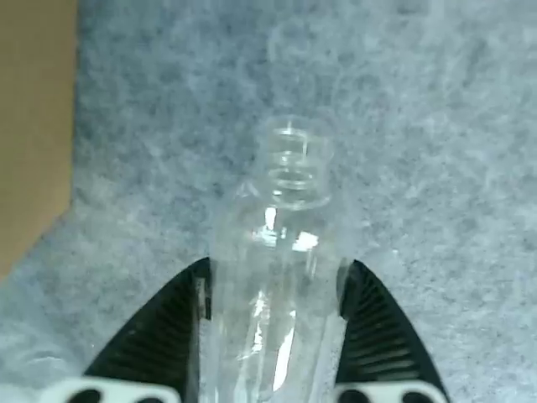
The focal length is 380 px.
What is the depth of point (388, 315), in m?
0.098
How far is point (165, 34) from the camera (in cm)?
10.0
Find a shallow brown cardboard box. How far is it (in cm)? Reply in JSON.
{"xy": [38, 39], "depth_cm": 8.3}
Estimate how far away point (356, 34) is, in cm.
9.7
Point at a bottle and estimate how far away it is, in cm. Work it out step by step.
Location: (274, 255)
Opposite edges: (211, 258), (339, 261)
Apparent span = sqrt((339 - 211)^2 + (261 - 258)^2) = 128 px
Real span ≈ 4.4 cm
Distance from the camera = focal length * real span / apparent span = 380 * 4.4 / 128 = 13.1 cm
